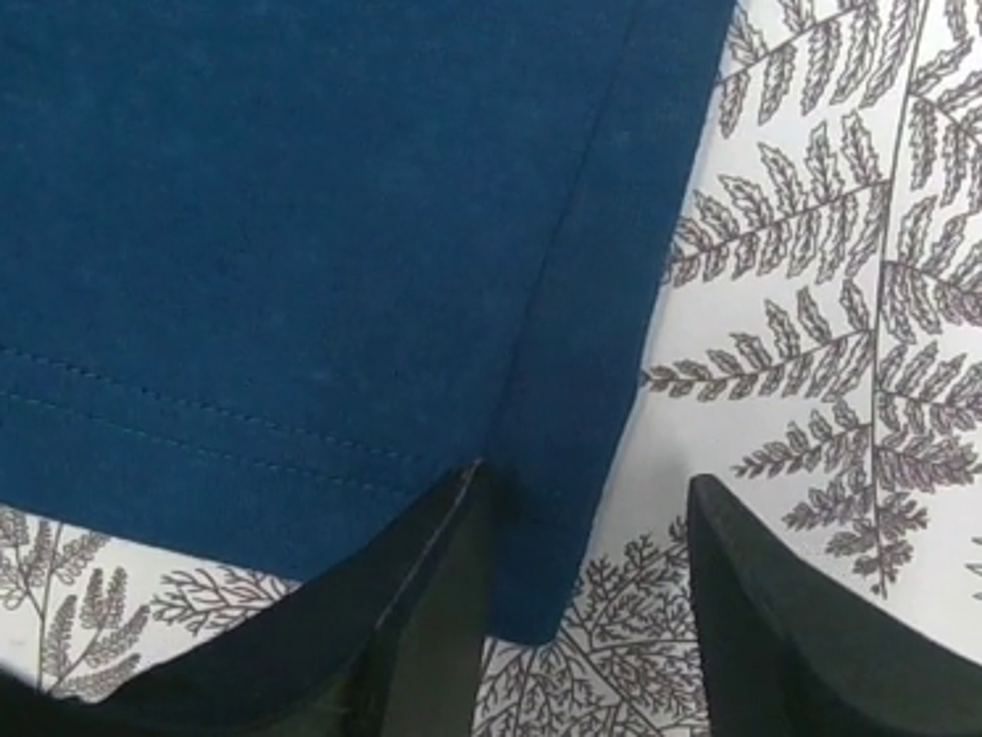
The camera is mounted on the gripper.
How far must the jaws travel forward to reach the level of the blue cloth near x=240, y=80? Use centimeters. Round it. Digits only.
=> 3
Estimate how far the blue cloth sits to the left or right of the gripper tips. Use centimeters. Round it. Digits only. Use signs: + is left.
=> 4
